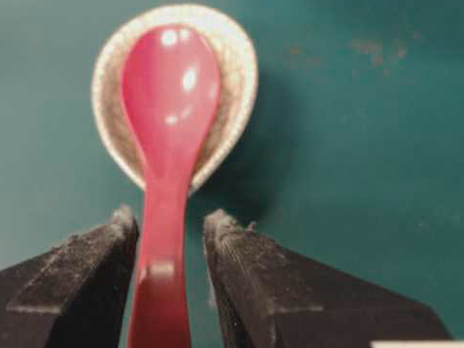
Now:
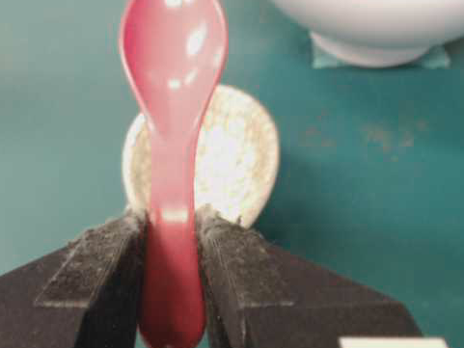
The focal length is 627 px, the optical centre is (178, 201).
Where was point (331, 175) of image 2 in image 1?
[316, 95]
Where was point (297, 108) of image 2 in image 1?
[279, 25]
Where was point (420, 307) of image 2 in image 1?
[410, 229]
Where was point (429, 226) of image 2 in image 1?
[422, 142]
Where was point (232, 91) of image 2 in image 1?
[203, 9]
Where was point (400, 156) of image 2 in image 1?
[391, 70]
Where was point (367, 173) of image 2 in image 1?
[354, 90]
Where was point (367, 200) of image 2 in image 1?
[354, 120]
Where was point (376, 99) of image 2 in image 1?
[365, 10]
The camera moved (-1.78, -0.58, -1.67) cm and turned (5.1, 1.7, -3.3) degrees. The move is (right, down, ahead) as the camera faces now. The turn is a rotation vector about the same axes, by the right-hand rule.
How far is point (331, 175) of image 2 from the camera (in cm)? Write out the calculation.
In image 1: (316, 95)
Lens distortion: small
Without the rotation = (316, 95) rotated by (-5.1, -1.7, 3.3) degrees = (299, 160)
Parallax in x = 299 - 331 = -32 px
Pixels from centre = 299 - 178 = 121 px
Depth = (focal length * move right - pixels from centre * move ahead) / parallax = (627 * (-1.78) - 121 * (-1.67)) / (-32) = (-1116.06 - (-202.07)) / (-32) = -913.99 / (-32) = 28.6 cm
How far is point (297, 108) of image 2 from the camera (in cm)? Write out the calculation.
In image 1: (279, 25)
Lens distortion: small
Without the rotation = (279, 25) rotated by (-5.1, -1.7, 3.3) degrees = (266, 90)
Parallax in x = 266 - 297 = -31 px
Pixels from centre = 266 - 178 = 88 px
Depth = (focal length * move right - pixels from centre * move ahead) / parallax = (627 * (-1.78) - 88 * (-1.67)) / (-31) = (-1116.06 - (-146.96)) / (-31) = -969.1 / (-31) = 31.3 cm
